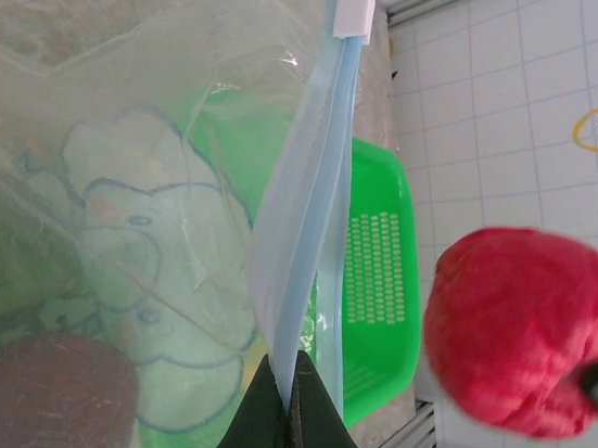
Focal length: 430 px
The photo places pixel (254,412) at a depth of 7 centimetres.
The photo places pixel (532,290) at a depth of 13 centimetres.
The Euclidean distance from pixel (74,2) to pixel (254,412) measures 34 centimetres.
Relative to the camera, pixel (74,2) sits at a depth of 30 centimetres.
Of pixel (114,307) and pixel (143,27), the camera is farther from pixel (143,27).
